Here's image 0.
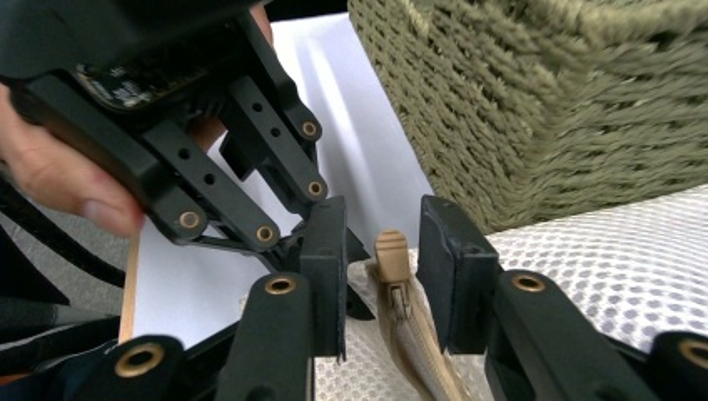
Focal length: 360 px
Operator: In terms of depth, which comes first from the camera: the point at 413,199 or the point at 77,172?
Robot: The point at 77,172
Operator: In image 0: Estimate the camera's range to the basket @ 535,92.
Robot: 0.106 metres
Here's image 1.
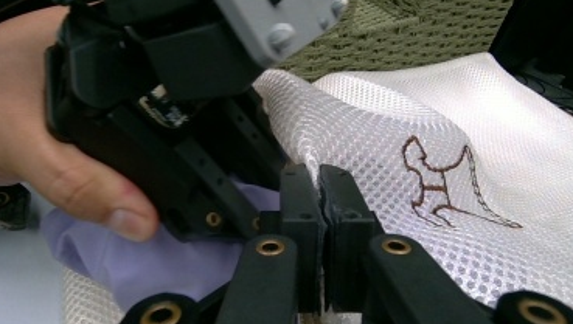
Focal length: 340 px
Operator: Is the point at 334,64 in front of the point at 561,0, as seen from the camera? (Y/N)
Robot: Y
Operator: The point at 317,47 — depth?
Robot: 0.284 metres
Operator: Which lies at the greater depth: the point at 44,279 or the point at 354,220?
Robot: The point at 44,279
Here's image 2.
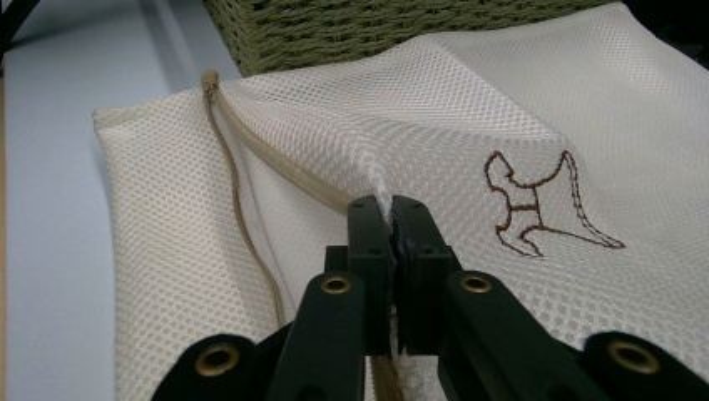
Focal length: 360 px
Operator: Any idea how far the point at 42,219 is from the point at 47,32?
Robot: 0.194 metres
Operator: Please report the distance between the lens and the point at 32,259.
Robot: 0.190 metres
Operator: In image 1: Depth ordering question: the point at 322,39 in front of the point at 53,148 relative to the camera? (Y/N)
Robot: N
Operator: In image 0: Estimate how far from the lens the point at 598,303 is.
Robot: 0.097 metres
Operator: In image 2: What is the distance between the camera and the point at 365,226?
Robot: 0.090 metres
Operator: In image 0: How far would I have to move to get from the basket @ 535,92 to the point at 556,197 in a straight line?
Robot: 0.046 metres
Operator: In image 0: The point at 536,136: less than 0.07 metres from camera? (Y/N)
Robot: N
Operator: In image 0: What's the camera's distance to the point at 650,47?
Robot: 0.090 metres
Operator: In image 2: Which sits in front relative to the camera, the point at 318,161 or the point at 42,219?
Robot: The point at 318,161
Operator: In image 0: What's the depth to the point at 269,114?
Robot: 0.125 metres
